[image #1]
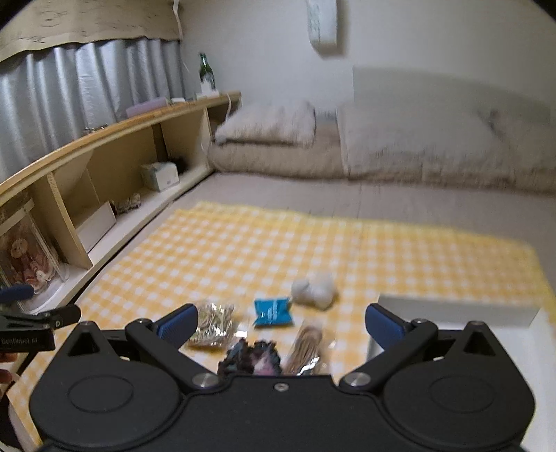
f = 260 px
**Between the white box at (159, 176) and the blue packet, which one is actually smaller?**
the blue packet

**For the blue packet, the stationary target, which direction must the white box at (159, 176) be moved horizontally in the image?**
right

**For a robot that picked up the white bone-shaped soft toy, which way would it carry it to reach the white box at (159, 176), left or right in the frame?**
left

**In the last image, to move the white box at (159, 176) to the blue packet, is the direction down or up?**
down

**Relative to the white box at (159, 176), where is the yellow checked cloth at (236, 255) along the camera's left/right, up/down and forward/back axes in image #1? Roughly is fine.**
323 mm to the right, 250 mm down, 246 mm back

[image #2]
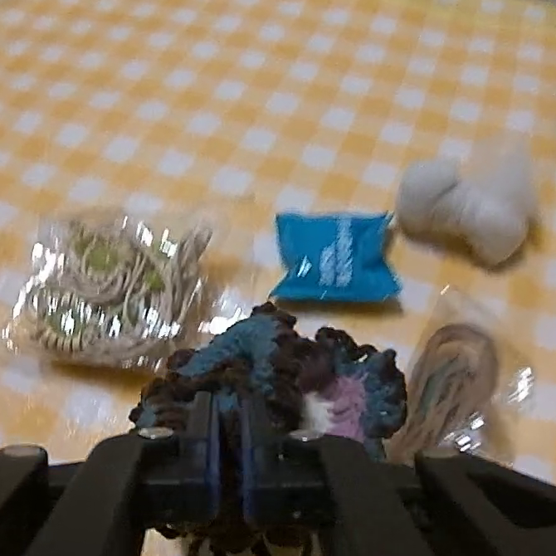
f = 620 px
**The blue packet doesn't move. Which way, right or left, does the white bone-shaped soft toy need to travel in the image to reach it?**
left

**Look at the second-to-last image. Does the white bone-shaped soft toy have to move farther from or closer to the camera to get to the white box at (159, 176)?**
farther

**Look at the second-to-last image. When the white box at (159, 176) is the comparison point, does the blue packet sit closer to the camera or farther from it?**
closer

